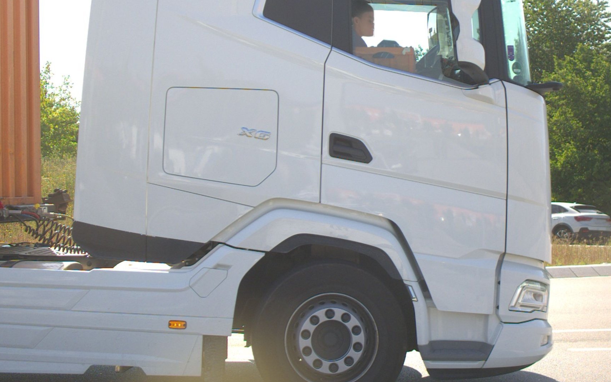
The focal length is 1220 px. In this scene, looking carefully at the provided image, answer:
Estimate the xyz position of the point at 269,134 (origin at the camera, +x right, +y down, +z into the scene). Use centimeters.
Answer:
(-22, -35, 758)

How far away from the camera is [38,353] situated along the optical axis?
25.2 ft

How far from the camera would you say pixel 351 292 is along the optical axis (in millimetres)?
8288

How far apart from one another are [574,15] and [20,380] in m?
67.0

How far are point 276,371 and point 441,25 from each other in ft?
7.68

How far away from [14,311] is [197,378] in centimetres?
192

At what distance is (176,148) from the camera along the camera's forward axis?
25.0 feet

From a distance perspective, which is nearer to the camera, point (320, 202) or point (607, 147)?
point (320, 202)

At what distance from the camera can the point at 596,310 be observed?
47.6ft

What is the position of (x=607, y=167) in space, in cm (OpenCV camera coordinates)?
(1280, -101, 5178)

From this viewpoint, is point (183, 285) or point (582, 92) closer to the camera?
point (183, 285)

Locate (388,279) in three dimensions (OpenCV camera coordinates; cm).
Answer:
(52, 54, 758)

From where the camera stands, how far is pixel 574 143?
52.7 meters

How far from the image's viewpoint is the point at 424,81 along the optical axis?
7526mm

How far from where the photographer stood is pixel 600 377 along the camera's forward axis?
9.32m

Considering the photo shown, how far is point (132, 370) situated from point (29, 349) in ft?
2.18

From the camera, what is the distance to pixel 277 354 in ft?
25.0

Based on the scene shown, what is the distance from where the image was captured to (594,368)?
976 cm

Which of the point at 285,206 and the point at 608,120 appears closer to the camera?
the point at 285,206

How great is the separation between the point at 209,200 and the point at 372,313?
1.22 metres

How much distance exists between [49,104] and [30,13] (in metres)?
0.57
